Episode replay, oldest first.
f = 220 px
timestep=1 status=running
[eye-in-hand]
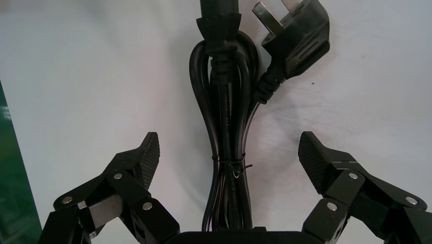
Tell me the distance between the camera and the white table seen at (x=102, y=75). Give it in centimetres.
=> Around 20.4 cm.
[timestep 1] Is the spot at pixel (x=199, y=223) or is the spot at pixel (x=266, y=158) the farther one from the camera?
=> Farther: the spot at pixel (x=199, y=223)
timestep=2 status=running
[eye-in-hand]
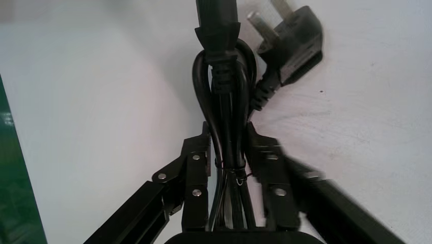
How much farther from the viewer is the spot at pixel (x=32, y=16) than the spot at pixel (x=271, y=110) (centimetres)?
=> Approximately 4.2 cm.
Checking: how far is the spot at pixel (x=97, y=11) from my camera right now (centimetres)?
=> Its depth is about 17.8 cm.
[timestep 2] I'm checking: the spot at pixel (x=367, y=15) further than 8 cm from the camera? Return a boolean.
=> True
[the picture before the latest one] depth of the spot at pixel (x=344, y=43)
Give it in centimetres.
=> The spot at pixel (x=344, y=43) sits about 13.5 cm away.
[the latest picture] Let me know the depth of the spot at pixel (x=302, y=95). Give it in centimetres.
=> The spot at pixel (x=302, y=95) sits about 14.8 cm away.
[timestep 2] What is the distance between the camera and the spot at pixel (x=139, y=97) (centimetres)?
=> The spot at pixel (x=139, y=97) sits about 19.1 cm away.
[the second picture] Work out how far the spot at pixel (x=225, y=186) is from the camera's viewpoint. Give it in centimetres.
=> 14.3 cm from the camera.
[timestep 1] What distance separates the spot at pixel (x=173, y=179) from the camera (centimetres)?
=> The spot at pixel (x=173, y=179) sits about 21.5 cm away.
